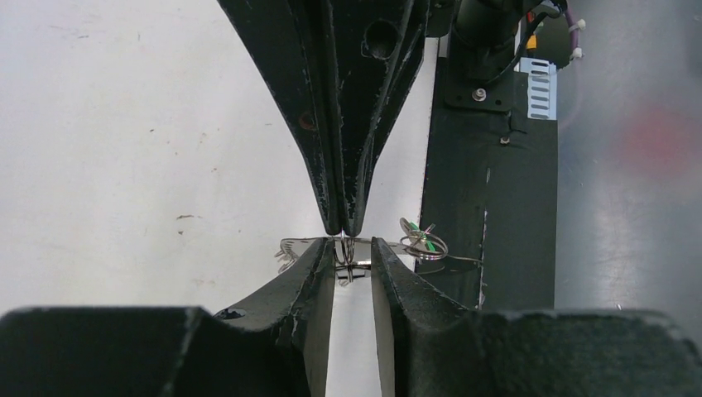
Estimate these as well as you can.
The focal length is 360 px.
What is the depth value of point (45,131), in millimetres? Leave out the unit.
Answer:
392
Estimate the distance from the camera to point (613,16). (Unit: millimetres) Leave out the unit.
Answer:
394
How far away does point (130,231) sit from the point where this was shot, in millimetres? Leave out the unit.
Answer:
359
